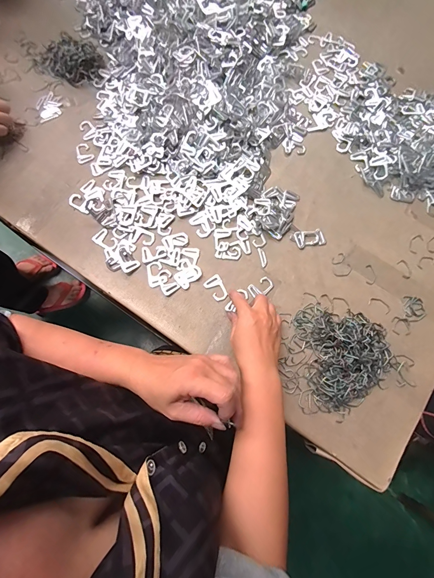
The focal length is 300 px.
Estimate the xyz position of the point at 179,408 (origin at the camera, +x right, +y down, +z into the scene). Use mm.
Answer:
(-40, 127, 325)

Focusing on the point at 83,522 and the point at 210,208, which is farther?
the point at 210,208

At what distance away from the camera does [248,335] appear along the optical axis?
407 mm

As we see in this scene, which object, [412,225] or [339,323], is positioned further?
[412,225]

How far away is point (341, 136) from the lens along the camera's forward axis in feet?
1.99

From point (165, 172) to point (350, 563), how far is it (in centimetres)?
147.9

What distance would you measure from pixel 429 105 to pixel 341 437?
673mm

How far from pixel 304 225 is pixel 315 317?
168 millimetres

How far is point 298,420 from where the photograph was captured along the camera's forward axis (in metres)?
0.45

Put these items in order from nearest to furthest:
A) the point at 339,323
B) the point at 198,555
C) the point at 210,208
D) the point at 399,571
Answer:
the point at 198,555 → the point at 339,323 → the point at 210,208 → the point at 399,571

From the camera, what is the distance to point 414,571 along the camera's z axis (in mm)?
1096

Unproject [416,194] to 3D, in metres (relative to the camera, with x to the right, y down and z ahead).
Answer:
(0.374, -0.178, 0.571)

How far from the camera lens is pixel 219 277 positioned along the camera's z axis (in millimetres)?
510

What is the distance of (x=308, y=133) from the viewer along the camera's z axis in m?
0.61

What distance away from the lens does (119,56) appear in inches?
25.78

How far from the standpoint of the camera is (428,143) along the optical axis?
571mm

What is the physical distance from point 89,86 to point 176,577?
0.78 m

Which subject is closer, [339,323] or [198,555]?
[198,555]

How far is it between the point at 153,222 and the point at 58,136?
10.67 inches

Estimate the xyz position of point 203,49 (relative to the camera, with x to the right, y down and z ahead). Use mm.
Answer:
(-26, -466, 592)

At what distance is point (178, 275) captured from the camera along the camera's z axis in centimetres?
50.4

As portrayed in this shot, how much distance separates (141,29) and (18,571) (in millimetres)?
848

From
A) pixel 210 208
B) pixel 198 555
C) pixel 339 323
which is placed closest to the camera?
pixel 198 555
